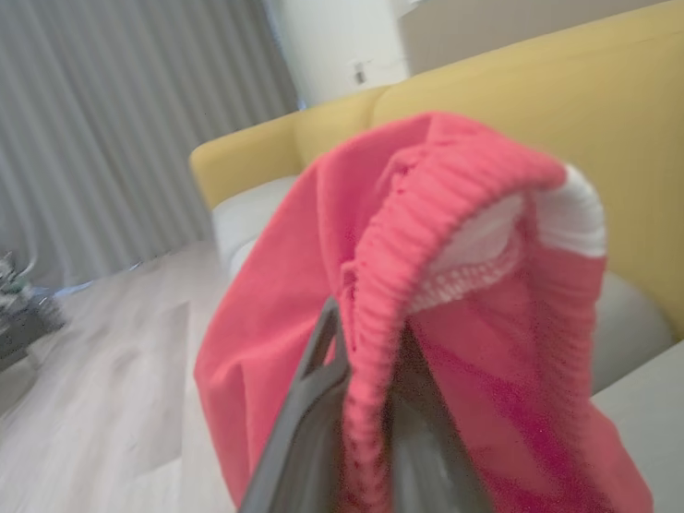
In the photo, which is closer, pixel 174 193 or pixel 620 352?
pixel 620 352

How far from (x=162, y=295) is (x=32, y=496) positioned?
1.272 m

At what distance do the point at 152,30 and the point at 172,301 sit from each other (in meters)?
1.972

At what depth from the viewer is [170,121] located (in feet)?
10.498

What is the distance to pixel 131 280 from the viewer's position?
2.888m

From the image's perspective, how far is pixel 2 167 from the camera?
295.4cm

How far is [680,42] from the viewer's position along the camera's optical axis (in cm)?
52.3

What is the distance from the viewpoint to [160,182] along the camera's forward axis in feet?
10.730

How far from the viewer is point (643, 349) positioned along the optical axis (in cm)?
59.5

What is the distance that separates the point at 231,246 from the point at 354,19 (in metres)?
1.238

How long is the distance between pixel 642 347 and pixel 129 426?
133.7cm

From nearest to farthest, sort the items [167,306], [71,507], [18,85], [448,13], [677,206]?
[677,206], [71,507], [448,13], [167,306], [18,85]

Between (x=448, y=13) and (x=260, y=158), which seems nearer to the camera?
(x=448, y=13)

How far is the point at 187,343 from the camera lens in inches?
68.94

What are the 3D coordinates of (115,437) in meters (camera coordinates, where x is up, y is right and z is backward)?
(-0.523, -0.652, -1.334)

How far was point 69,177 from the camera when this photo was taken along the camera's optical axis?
308.7 cm

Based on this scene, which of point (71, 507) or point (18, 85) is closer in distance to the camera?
point (71, 507)

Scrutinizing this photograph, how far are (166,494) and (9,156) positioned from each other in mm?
2859

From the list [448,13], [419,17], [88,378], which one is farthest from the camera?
[88,378]

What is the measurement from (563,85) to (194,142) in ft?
9.847

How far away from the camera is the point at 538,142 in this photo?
2.573 feet

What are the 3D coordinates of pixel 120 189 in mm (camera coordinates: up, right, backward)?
(472, -1560, -3202)

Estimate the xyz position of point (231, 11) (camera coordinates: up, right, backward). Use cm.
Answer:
(174.2, -78.9, -314.0)
